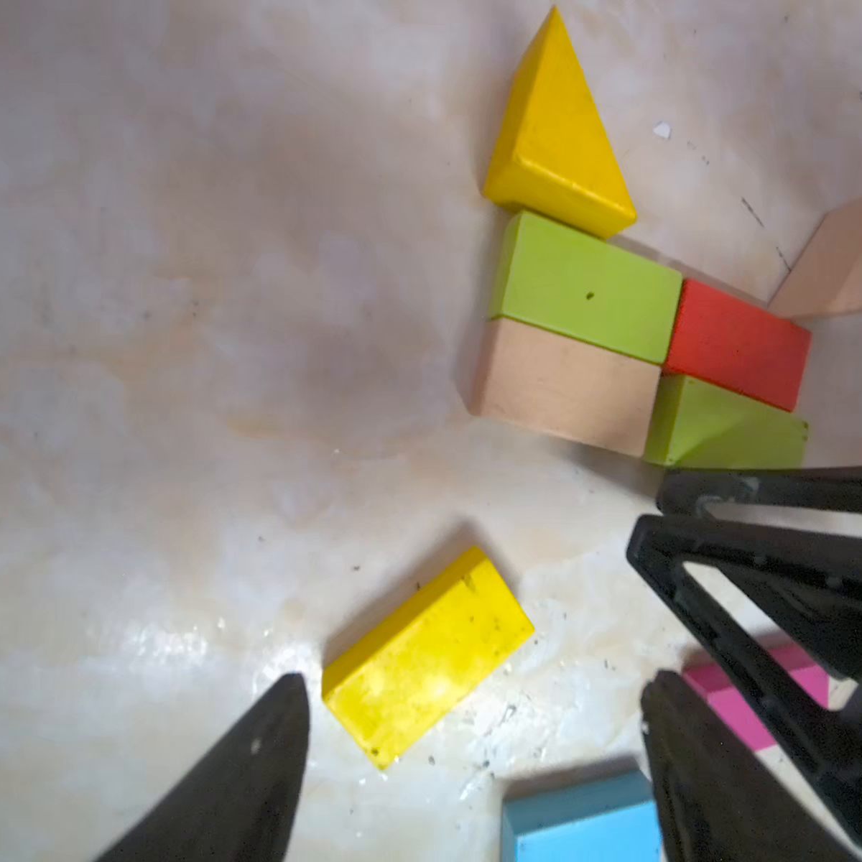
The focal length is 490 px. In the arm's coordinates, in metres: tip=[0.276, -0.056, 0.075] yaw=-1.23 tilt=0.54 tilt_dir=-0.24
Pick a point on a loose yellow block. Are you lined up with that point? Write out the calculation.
Loose yellow block: pixel (429, 656)
Going straight down, the gripper lands at: (421, 598)
Error right in the picture ~ 0.002 m
Error up in the picture ~ -0.016 m
Picture right, in the arm's axes = (cos(yaw), sin(yaw)) = (cos(-1.23), sin(-1.23)) = (0.334, -0.942)
Picture up, in the arm's axes = (-sin(yaw), cos(yaw)) = (0.942, 0.334)
Move = error right * picture right + error up * picture up = 0.002 * (0.334, -0.942) + (-0.016) * (0.942, 0.334) = (-0.014, -0.007) m
Goal = tip + move = (0.276, -0.056) + (-0.014, -0.007) = (0.262, -0.063) m
Length of the move = sqrt((-0.014)**2 + (-0.007)**2) = 0.016 m
Lined up (within 0.02 m)? 0.016 < 0.02, so yes
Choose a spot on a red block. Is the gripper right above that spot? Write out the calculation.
Red block: pixel (739, 346)
Going straight down, the gripper lands at: (421, 598)
Error right in the picture ~ 0.112 m
Error up in the picture ~ 0.075 m
Picture right, in the arm's axes = (cos(yaw), sin(yaw)) = (cos(-1.23), sin(-1.23)) = (0.334, -0.942)
Picture up, in the arm's axes = (-sin(yaw), cos(yaw)) = (0.942, 0.334)
Move = error right * picture right + error up * picture up = 0.112 * (0.334, -0.942) + 0.075 * (0.942, 0.334) = (0.108, -0.080) m
Goal = tip + move = (0.276, -0.056) + (0.108, -0.080) = (0.384, -0.136) m
Length of the move = sqrt(0.108**2 + (-0.080)**2) = 0.134 m
Lined up (within 0.02 m)? 0.134 >= 0.02, so no
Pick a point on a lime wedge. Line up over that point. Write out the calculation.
Lime wedge: pixel (718, 428)
Going straight down, the gripper lands at: (421, 598)
Error right in the picture ~ 0.105 m
Error up in the picture ~ 0.048 m
Picture right, in the arm's axes = (cos(yaw), sin(yaw)) = (cos(-1.23), sin(-1.23)) = (0.334, -0.942)
Picture up, in the arm's axes = (-sin(yaw), cos(yaw)) = (0.942, 0.334)
Move = error right * picture right + error up * picture up = 0.105 * (0.334, -0.942) + 0.048 * (0.942, 0.334) = (0.080, -0.083) m
Goal = tip + move = (0.276, -0.056) + (0.080, -0.083) = (0.356, -0.139) m
Length of the move = sqrt(0.080**2 + (-0.083)**2) = 0.115 m
Lined up before moving (within 0.02 m)? 0.115 >= 0.02, so no
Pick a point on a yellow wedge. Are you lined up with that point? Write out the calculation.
Yellow wedge: pixel (556, 143)
Going straight down, the gripper lands at: (421, 598)
Error right in the picture ~ 0.033 m
Error up in the picture ~ 0.121 m
Picture right, in the arm's axes = (cos(yaw), sin(yaw)) = (cos(-1.23), sin(-1.23)) = (0.334, -0.942)
Picture up, in the arm's axes = (-sin(yaw), cos(yaw)) = (0.942, 0.334)
Move = error right * picture right + error up * picture up = 0.033 * (0.334, -0.942) + 0.121 * (0.942, 0.334) = (0.125, 0.009) m
Goal = tip + move = (0.276, -0.056) + (0.125, 0.009) = (0.401, -0.047) m
Length of the move = sqrt(0.125**2 + 0.009**2) = 0.125 m
Lined up (within 0.02 m)? 0.125 >= 0.02, so no
